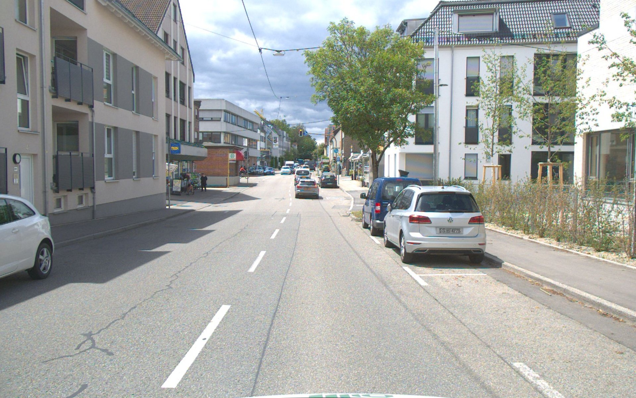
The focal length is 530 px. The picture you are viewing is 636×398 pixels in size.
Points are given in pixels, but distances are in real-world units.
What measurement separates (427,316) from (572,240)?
8274 mm

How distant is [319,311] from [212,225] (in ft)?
44.8

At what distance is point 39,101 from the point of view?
16.0 metres

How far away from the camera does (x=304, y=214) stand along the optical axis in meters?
26.3

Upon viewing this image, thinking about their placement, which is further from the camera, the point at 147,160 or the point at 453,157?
the point at 453,157

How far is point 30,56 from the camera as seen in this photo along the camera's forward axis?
50.7 ft

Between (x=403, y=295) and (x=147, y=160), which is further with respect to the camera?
(x=147, y=160)

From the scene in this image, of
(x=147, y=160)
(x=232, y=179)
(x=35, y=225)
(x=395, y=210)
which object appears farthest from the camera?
(x=232, y=179)

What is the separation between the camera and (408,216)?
37.2 feet

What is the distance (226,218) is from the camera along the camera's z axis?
23669mm

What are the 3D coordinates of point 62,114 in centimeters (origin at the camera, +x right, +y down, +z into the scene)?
(-953, -283, 1954)

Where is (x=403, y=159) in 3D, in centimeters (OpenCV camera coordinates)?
(542, -235, 3613)

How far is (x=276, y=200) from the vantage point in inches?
1504

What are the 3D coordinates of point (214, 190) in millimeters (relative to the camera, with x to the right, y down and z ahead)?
(-10468, -493, 51344)

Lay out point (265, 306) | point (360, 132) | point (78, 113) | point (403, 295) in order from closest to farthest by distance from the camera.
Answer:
point (265, 306) → point (403, 295) → point (78, 113) → point (360, 132)

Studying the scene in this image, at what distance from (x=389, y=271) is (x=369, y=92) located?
12.9 metres

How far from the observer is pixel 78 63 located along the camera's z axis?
19399mm

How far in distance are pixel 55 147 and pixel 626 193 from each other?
1822 centimetres

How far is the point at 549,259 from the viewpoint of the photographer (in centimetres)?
1094

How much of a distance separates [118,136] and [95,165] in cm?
301

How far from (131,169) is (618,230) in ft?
65.4

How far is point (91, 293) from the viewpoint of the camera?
25.2ft

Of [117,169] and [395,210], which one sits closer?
[395,210]
